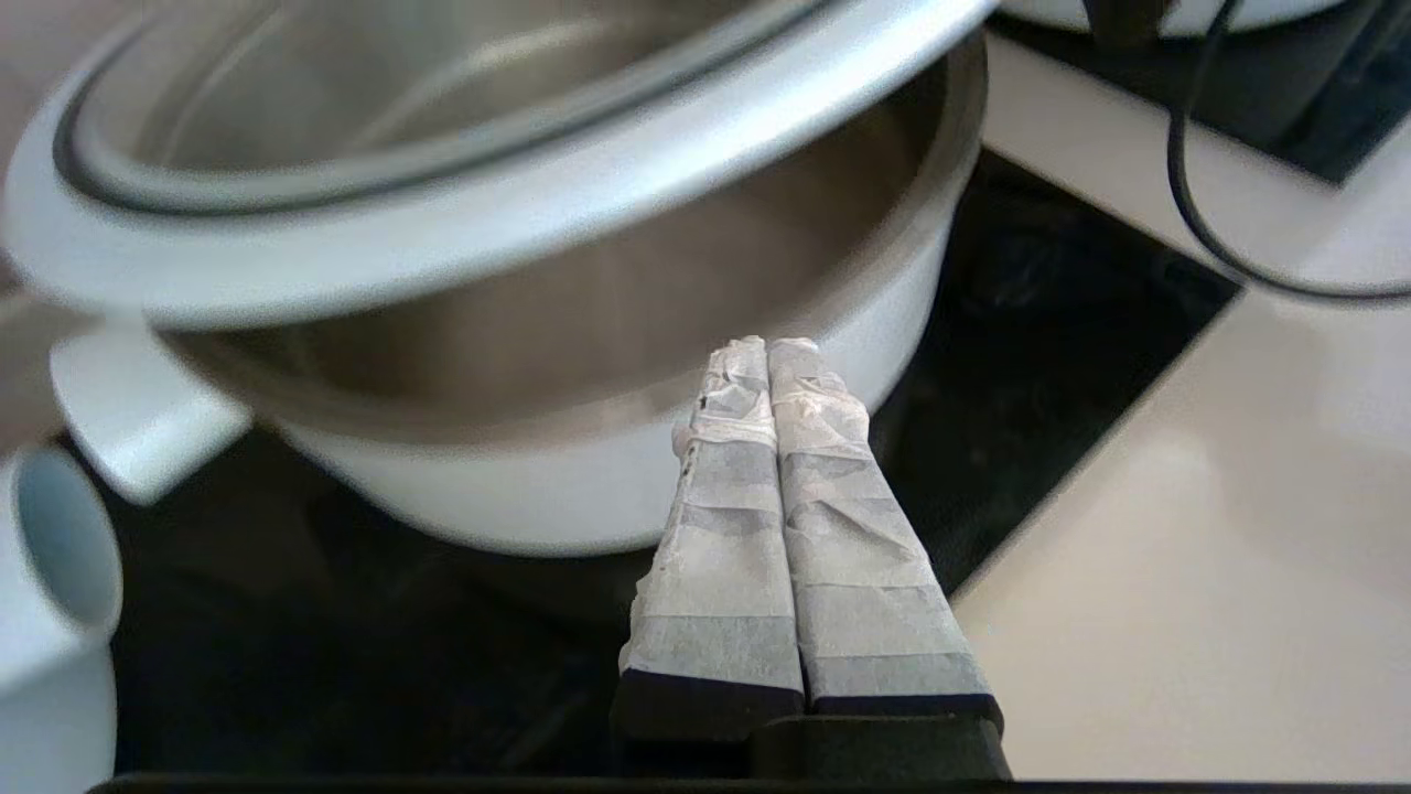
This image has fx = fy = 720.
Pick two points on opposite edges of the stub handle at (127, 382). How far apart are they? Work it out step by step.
True span ≈ 6.3 cm
Edge pixels: (88, 331), (195, 470)
Apparent span = √((195 − 88)² + (470 − 331)²) = 175 px
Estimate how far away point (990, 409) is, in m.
0.308
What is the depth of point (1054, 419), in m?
0.301
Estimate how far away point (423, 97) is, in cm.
38.9
